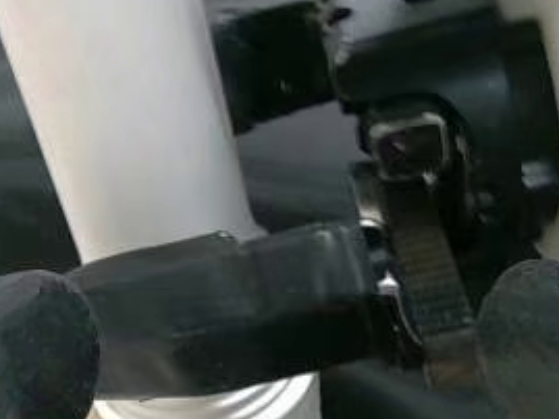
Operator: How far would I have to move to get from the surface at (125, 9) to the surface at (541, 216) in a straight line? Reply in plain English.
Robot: Estimated: 0.08 metres.
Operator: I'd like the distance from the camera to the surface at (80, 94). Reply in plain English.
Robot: It's roughly 0.15 metres from the lens.
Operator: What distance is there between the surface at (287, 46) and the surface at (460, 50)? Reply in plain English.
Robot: The distance is about 0.05 metres.
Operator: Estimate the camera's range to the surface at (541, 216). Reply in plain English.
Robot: Maybe 0.15 metres.
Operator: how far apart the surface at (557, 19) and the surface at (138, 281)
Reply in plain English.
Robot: They're about 0.08 metres apart.
